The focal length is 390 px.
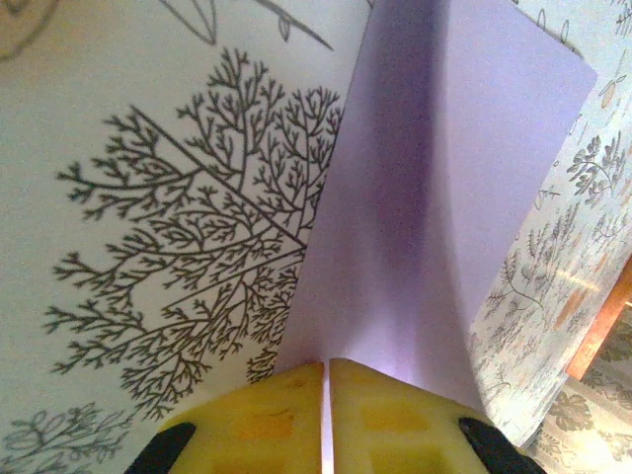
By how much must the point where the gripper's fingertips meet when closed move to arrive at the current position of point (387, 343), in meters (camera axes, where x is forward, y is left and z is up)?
(0.014, -0.017, 0.005)

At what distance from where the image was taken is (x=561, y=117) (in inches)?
4.97

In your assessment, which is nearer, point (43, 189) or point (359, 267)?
point (43, 189)

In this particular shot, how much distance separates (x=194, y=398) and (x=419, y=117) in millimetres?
68

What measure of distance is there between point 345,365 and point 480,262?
72mm

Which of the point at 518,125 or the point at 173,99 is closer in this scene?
the point at 173,99

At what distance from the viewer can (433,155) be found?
84mm

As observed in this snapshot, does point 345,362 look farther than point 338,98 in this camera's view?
Yes

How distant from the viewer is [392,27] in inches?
2.46

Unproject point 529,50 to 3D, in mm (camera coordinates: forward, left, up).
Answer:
(95, -52, 46)

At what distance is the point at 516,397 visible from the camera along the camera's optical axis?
1.084ft

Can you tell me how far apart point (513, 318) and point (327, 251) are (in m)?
0.164

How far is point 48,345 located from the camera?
4.8 centimetres

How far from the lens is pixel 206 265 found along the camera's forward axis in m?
0.059

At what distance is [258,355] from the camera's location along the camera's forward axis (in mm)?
76

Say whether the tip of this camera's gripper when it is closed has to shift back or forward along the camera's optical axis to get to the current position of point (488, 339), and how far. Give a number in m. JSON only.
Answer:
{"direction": "forward", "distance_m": 0.091}

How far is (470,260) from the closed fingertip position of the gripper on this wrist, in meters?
0.063

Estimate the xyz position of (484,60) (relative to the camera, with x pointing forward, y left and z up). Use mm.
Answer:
(84, -36, 39)

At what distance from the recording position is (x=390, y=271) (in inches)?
3.62

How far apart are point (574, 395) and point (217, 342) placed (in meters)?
0.757

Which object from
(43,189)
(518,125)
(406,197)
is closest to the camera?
(43,189)

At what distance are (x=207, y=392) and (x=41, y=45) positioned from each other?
2.31 inches

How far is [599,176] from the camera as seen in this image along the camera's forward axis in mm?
194

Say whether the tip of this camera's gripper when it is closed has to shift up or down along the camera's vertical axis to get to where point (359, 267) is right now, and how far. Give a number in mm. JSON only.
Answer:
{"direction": "up", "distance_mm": 28}

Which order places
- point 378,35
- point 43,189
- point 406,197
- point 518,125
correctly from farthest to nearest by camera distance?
point 518,125 → point 406,197 → point 378,35 → point 43,189

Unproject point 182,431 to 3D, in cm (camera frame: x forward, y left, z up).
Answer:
(6.1, 2.2, -3.1)

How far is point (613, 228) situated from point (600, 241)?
0.090 feet
